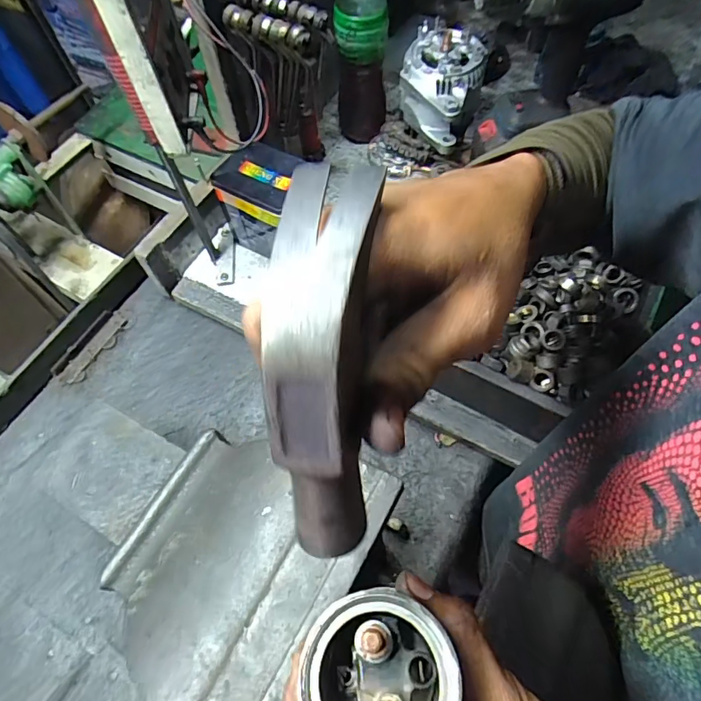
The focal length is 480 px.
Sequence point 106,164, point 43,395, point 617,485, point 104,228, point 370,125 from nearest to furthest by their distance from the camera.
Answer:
point 617,485, point 43,395, point 370,125, point 106,164, point 104,228

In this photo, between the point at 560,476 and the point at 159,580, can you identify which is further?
the point at 560,476

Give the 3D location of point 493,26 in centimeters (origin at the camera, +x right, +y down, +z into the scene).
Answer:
(25.4, -57.4, 85.0)

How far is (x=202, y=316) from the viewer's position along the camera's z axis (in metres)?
0.734

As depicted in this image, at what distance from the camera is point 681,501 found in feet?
0.833

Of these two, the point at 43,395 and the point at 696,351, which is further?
the point at 43,395

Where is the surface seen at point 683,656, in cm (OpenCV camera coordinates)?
(17.7, 16.2, 25.5)

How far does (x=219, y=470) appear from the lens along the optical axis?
0.400 metres

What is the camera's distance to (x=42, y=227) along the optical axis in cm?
94.2

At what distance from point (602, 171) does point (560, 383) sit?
0.828 ft

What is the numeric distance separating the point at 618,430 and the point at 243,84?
0.611m

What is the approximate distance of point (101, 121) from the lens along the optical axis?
42.19 inches

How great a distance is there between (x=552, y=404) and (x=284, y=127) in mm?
540

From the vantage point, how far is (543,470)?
1.537 feet

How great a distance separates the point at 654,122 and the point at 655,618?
29.5cm

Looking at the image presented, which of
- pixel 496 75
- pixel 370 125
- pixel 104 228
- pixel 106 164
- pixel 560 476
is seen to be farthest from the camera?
pixel 104 228

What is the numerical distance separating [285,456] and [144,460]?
36.9cm

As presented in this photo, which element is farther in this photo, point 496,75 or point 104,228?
point 104,228

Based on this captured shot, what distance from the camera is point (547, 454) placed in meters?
0.464

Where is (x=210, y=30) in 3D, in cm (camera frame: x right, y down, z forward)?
(-15.4, -35.1, 52.7)

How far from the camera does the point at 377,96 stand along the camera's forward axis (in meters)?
0.781

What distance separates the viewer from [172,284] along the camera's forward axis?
2.386ft

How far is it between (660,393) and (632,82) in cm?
76.6
